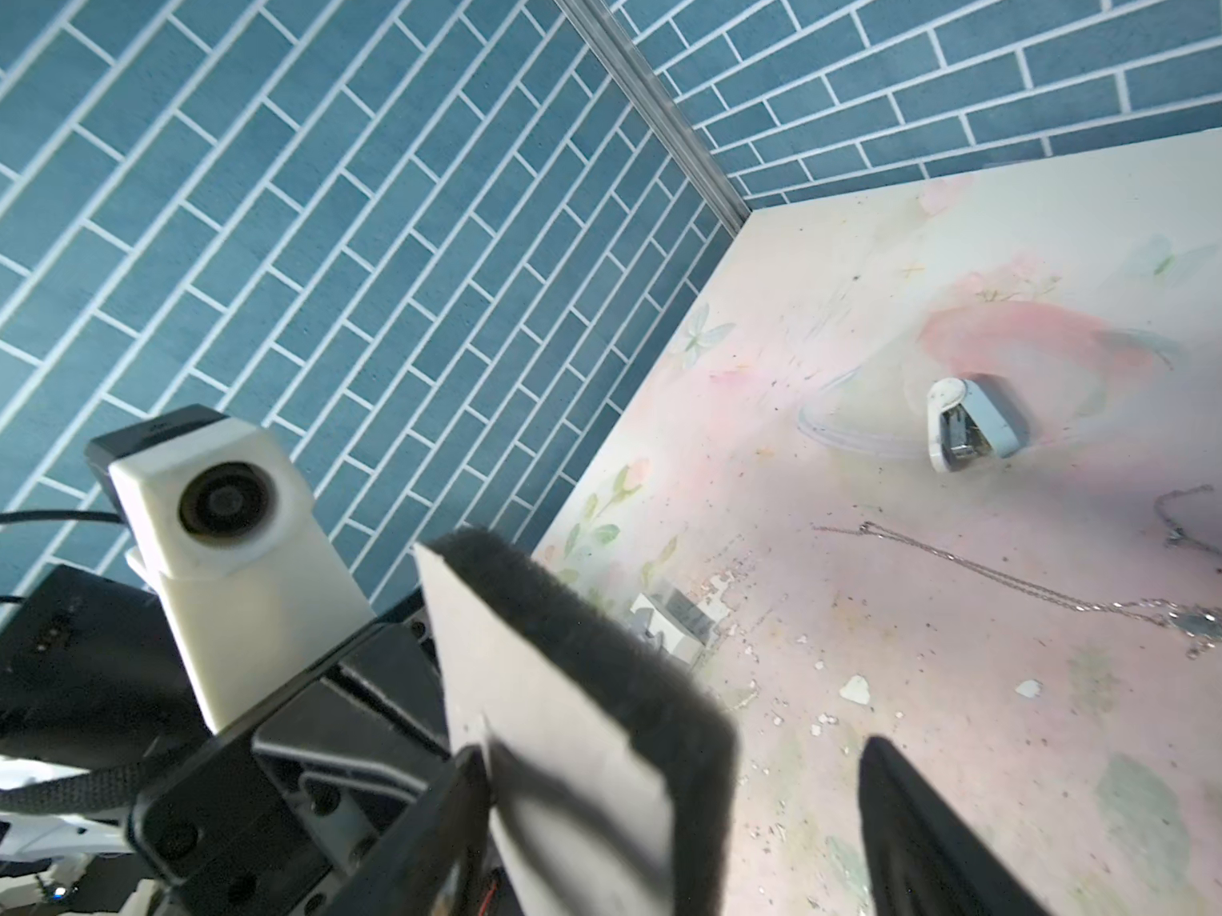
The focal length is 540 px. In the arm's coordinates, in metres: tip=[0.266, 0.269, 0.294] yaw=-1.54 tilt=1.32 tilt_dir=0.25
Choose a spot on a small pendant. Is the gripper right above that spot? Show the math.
Small pendant: pixel (1202, 622)
Spot straight below the gripper: (664, 761)
Offset right in the picture ≈ 0.112 m
Offset up in the picture ≈ 0.103 m
Picture right, in the arm's axes = (cos(yaw), sin(yaw)) = (cos(-1.54), sin(-1.54)) = (0.031, -1.000)
Picture up, in the arm's axes = (-sin(yaw), cos(yaw)) = (1.000, 0.031)
Move = offset right × picture right + offset up × picture up = 0.112 × (0.031, -1.000) + 0.103 × (1.000, 0.031) = (0.106, -0.109) m
Goal = tip + move = (0.266, 0.269) + (0.106, -0.109) = (0.372, 0.160) m
Distance to move = √(0.106² + (-0.109)²) = 0.152 m
Lined up (within 0.02 m)? 0.152 ≥ 0.02, so no
